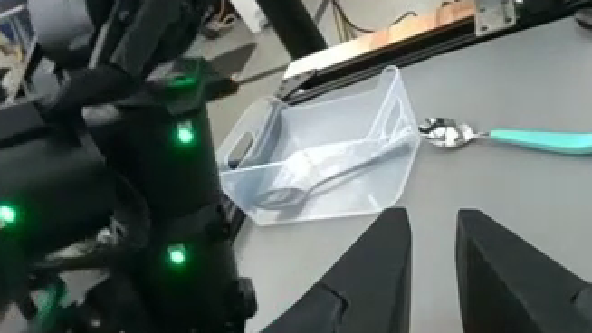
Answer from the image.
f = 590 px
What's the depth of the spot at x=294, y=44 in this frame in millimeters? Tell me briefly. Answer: The spot at x=294, y=44 appears at a camera distance of 2177 mm.
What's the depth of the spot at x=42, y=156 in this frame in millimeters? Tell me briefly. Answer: The spot at x=42, y=156 appears at a camera distance of 249 mm.
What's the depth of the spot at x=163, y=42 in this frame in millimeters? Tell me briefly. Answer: The spot at x=163, y=42 appears at a camera distance of 272 mm.
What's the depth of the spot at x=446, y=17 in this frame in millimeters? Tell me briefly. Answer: The spot at x=446, y=17 appears at a camera distance of 771 mm.
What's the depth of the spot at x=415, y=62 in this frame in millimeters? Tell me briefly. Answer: The spot at x=415, y=62 appears at a camera distance of 734 mm.
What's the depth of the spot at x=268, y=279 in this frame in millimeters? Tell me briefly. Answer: The spot at x=268, y=279 appears at a camera distance of 562 mm.
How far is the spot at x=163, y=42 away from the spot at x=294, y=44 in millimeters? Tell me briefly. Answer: distance from the spot at x=163, y=42 to the spot at x=294, y=44 is roughly 1947 mm
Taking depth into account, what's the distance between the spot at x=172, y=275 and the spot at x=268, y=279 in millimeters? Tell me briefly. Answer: Taking depth into account, the spot at x=172, y=275 and the spot at x=268, y=279 are 273 mm apart.
